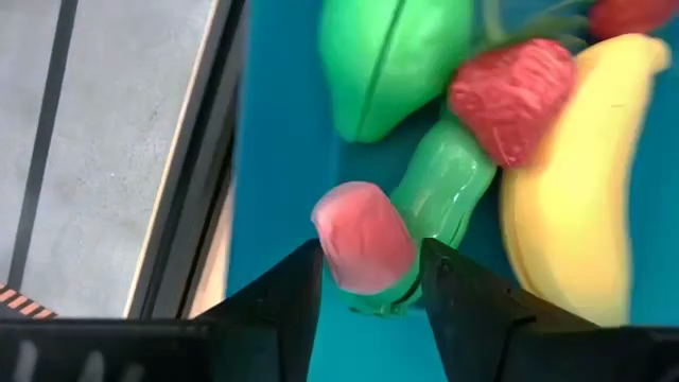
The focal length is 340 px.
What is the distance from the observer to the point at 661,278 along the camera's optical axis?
122mm

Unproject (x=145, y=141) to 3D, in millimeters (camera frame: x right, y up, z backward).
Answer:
(-682, 183, -1182)

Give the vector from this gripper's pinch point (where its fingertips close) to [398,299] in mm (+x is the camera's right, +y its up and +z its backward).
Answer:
(9, -18, -10)

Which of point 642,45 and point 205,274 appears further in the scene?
point 205,274

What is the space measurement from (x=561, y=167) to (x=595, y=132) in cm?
1.2

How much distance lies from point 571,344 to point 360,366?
0.407 ft

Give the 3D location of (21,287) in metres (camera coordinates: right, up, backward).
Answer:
(-1.317, -0.380, -1.396)

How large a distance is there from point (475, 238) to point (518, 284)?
0.94 inches

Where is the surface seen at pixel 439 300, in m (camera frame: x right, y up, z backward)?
(0.025, -0.028, -0.089)

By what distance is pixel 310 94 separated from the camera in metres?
0.113

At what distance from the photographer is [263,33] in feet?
0.287

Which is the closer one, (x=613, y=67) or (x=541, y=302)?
(x=541, y=302)

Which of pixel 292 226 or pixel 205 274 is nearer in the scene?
pixel 292 226

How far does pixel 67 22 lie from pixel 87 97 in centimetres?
27.1

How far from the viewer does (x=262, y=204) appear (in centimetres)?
9.9

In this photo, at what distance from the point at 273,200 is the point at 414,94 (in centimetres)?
5.2

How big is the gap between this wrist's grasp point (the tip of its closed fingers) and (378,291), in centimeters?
1.2

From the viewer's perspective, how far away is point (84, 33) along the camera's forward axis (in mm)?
1205

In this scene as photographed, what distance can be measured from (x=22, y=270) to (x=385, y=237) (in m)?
1.865

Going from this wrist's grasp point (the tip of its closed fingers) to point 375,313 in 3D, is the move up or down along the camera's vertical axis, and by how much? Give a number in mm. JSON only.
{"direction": "down", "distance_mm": 24}

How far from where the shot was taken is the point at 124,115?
1.194 metres

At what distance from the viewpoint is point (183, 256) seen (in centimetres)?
15.4

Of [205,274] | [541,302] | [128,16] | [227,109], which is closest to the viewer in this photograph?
[541,302]

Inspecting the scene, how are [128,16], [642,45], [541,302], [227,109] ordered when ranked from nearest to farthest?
[541,302]
[642,45]
[227,109]
[128,16]

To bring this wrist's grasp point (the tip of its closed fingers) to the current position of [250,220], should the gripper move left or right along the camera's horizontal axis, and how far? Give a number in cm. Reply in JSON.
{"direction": "left", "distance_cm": 3.5}

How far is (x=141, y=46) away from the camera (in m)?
1.152

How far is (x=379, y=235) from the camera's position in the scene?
103mm
